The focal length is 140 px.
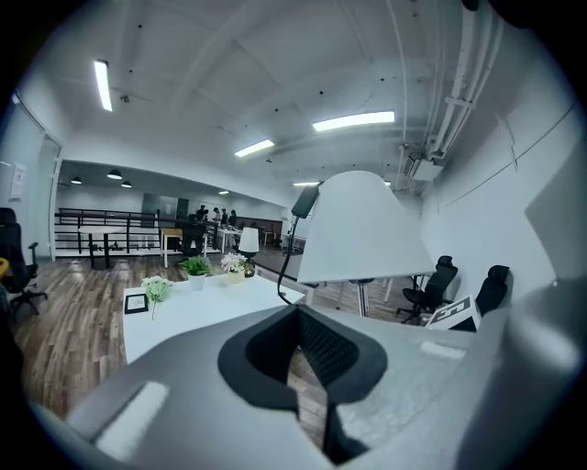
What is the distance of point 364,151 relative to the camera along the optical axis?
115.05 inches

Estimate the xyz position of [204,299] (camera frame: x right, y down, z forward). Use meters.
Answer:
(-0.452, 0.321, 0.592)

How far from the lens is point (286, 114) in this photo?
234.3cm

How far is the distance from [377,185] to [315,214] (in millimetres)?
104

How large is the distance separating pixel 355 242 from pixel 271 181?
5.670 metres

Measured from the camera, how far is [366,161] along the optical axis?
10.899 feet

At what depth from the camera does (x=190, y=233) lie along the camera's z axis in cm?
230.1

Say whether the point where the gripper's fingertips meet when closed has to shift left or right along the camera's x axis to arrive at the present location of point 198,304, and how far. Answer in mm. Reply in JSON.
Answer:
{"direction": "left", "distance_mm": 463}

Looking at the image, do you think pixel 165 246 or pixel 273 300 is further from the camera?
pixel 165 246

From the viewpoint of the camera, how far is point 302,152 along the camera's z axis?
3531 mm

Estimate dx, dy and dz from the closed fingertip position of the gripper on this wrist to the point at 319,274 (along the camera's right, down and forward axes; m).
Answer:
(0.020, -0.011, 0.041)

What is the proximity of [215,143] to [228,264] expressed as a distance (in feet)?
13.889

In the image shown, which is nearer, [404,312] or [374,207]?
[374,207]

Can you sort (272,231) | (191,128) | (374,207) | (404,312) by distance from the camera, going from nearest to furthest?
(374,207) < (404,312) < (191,128) < (272,231)

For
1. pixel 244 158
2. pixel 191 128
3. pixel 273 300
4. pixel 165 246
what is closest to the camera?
pixel 273 300

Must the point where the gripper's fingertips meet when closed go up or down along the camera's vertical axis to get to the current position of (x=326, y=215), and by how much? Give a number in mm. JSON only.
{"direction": "up", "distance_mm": 82}

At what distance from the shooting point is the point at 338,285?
115.55 inches

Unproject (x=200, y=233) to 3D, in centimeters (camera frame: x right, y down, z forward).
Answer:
(-189.8, -5.1, 248.3)

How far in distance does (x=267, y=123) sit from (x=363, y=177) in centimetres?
361.2

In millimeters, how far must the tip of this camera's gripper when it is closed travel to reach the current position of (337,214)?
118

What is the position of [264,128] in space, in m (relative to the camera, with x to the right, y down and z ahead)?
(-0.732, -2.621, 2.852)

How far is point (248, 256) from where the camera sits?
1011 millimetres

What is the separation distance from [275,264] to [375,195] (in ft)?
4.586

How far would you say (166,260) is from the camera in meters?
2.207

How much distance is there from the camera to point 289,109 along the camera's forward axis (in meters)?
2.205

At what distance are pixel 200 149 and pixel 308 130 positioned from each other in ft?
9.633

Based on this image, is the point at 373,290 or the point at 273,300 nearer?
the point at 273,300
